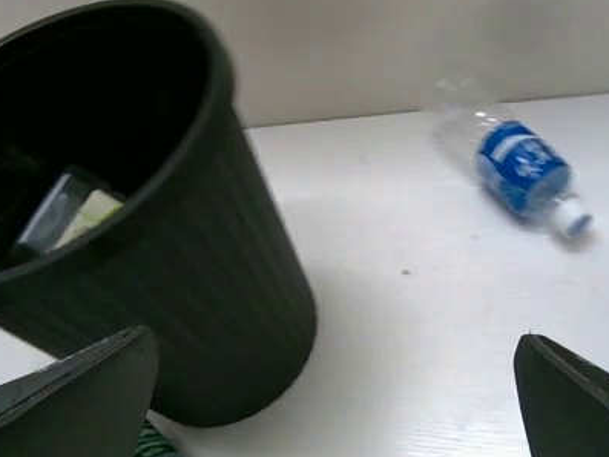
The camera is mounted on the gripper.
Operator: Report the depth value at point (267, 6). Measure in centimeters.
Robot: 61.2
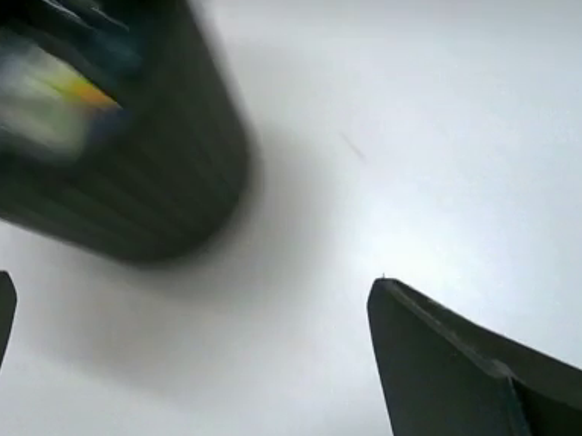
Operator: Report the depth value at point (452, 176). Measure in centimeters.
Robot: 52.7
